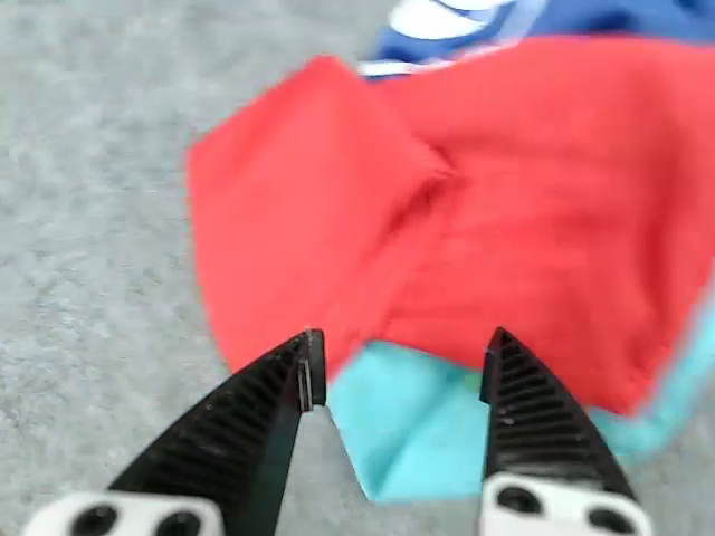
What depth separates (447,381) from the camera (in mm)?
239

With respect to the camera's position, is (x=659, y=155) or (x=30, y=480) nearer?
(x=659, y=155)

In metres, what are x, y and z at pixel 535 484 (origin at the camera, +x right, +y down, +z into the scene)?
(0.029, 0.033, 0.077)

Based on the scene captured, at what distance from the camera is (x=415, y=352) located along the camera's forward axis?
23.6 centimetres

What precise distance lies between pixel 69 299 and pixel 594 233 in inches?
9.38

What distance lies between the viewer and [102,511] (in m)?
0.072

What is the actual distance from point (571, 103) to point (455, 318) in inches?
3.78

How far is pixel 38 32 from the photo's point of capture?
0.225m

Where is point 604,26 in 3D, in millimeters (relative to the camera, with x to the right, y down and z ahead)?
(118, -106, 230)

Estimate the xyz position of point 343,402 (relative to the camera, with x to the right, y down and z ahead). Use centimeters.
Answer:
(0.0, 6.7, 24.3)

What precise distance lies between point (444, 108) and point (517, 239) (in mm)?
62

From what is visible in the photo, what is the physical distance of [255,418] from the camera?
0.097 metres

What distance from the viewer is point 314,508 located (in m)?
0.267

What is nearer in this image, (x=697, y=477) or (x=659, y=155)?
(x=659, y=155)

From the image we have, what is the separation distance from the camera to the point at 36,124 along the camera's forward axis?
0.233 meters

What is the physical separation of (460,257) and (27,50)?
0.696 ft

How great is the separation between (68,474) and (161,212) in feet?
0.470

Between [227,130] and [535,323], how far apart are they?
16.0 centimetres

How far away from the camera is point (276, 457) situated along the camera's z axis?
3.82 inches

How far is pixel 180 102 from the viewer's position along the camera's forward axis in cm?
23.3

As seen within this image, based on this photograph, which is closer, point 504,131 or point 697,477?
point 504,131
